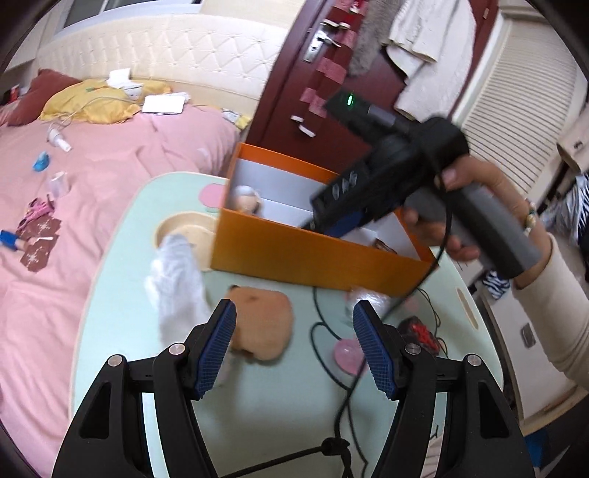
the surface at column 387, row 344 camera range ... 3 in
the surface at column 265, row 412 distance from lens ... 5 in
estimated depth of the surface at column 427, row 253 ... 10 in
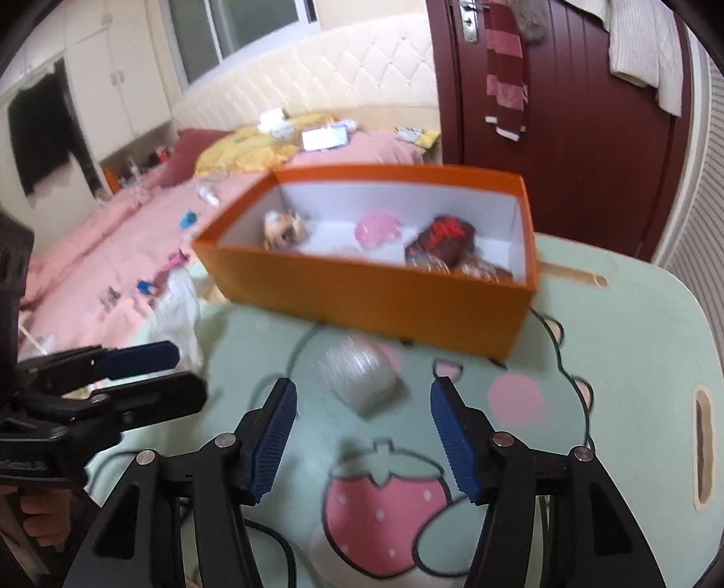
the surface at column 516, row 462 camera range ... 2 in
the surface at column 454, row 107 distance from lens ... 28 in
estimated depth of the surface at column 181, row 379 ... 4 in
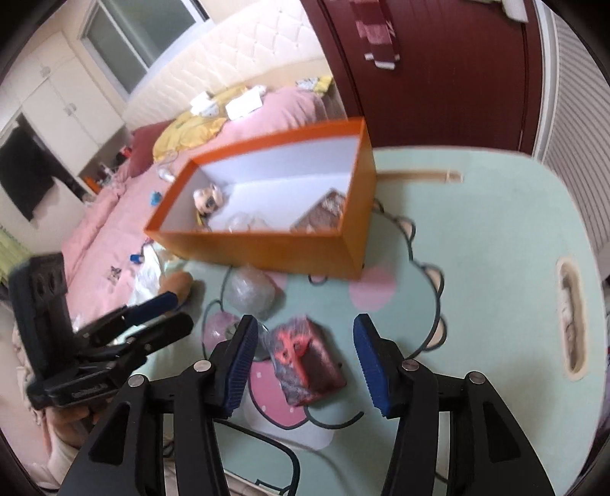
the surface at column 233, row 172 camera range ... 11 in
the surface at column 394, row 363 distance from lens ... 3 in
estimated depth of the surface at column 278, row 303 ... 8 in
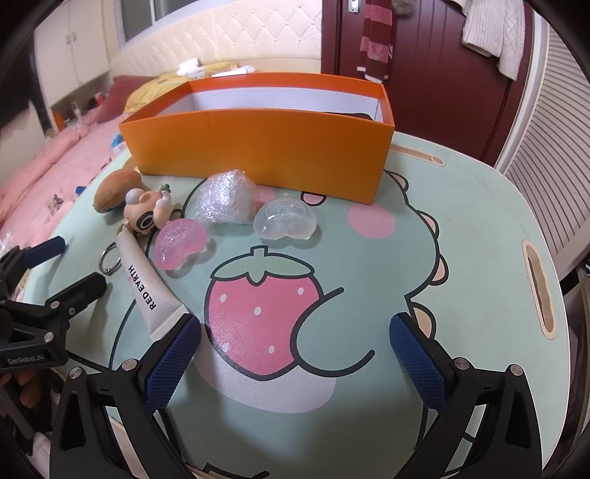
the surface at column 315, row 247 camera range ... 6 in
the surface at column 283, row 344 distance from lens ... 4 in
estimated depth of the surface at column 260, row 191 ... 7 in
